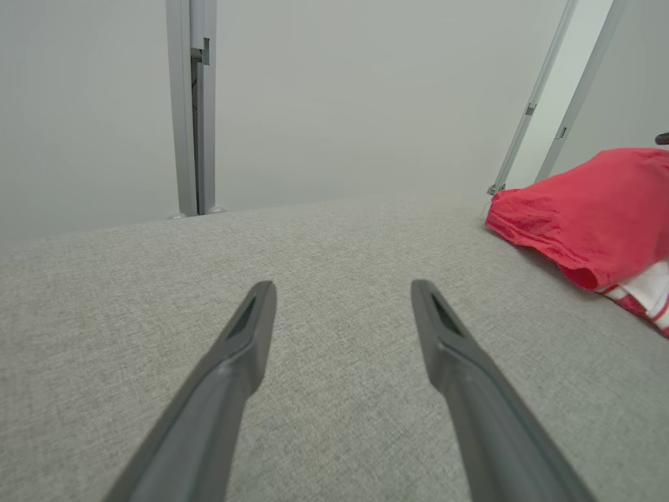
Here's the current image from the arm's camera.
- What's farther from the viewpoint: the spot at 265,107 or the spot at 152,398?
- The spot at 265,107 is farther.
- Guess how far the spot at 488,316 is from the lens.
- 22.6 cm from the camera.
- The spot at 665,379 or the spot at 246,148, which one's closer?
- The spot at 665,379, by the look of it.
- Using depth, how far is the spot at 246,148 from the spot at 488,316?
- Just about 52.3 cm.
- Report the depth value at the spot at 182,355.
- About 16.2 cm from the camera.
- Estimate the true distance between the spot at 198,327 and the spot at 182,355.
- approx 2.0 cm
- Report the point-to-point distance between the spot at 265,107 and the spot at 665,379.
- Estimated: 62.2 cm.
